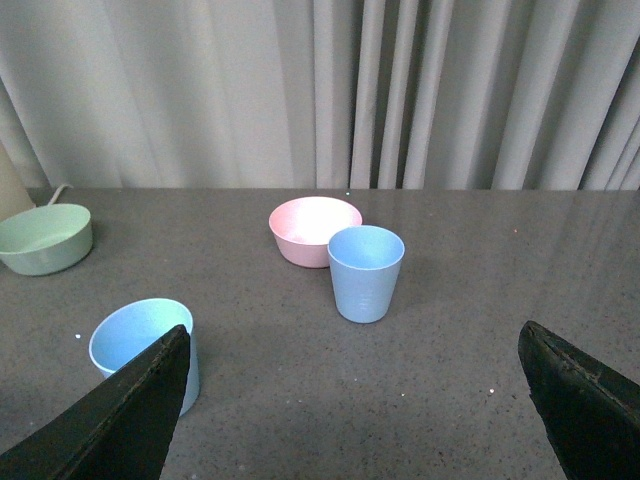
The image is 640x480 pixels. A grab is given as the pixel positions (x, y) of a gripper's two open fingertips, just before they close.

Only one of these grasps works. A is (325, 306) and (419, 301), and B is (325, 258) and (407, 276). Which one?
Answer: B

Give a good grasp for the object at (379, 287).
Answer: [[321, 266], [407, 272]]

